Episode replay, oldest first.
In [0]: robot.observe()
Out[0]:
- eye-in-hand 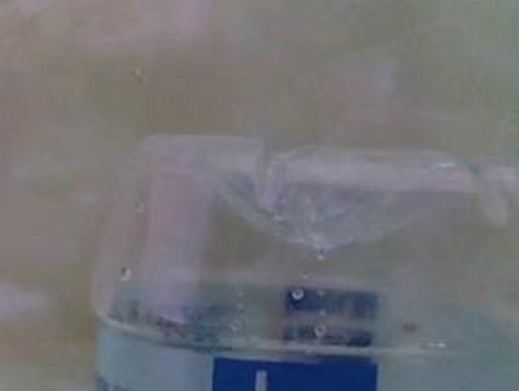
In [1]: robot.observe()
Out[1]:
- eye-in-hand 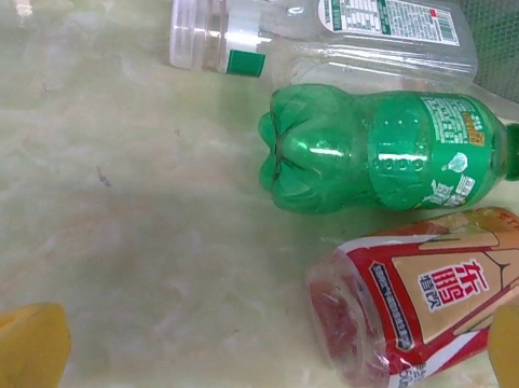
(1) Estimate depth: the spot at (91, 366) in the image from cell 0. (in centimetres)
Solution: 12.0 cm
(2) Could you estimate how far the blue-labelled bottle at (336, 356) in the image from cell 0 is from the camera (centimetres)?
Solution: 7.0 cm
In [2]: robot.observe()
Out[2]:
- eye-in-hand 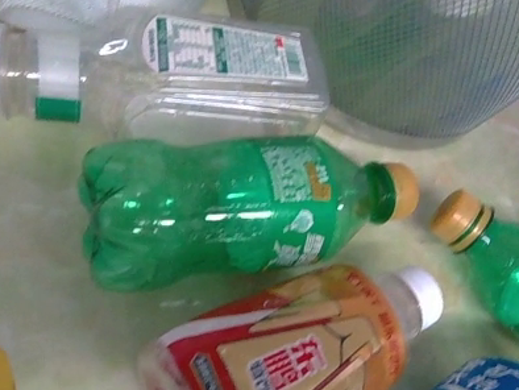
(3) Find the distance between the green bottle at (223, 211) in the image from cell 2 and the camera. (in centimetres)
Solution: 20.2 cm
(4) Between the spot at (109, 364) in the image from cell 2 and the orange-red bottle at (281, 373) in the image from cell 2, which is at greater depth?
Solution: The spot at (109, 364) in the image from cell 2
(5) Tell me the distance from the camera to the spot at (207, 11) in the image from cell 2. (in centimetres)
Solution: 32.2 cm
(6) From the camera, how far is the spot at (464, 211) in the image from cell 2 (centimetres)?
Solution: 27.3 cm
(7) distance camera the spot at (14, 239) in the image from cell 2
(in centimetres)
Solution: 22.4 cm
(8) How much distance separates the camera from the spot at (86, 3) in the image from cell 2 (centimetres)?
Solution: 23.9 cm
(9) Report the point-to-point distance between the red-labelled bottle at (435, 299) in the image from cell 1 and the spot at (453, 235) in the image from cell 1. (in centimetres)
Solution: 3.1 cm
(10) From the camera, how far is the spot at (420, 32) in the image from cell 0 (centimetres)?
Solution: 12.9 cm
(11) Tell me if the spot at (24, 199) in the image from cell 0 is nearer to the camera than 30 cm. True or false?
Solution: True
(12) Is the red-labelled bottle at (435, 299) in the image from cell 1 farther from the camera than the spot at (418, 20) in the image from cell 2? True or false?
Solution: False
